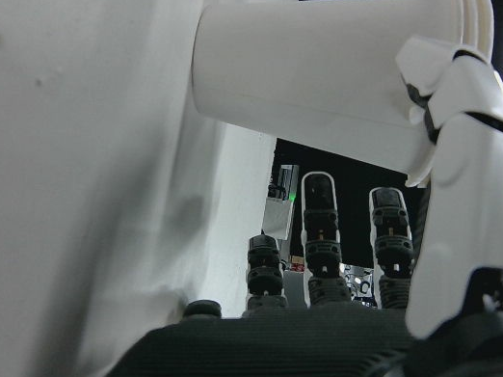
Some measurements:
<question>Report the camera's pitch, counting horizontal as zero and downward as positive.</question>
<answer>around 9 degrees</answer>
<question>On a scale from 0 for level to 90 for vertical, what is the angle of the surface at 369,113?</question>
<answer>around 84 degrees</answer>
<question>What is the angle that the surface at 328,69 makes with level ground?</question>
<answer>around 81 degrees</answer>
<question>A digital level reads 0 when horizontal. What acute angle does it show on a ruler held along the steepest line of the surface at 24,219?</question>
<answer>around 0 degrees</answer>
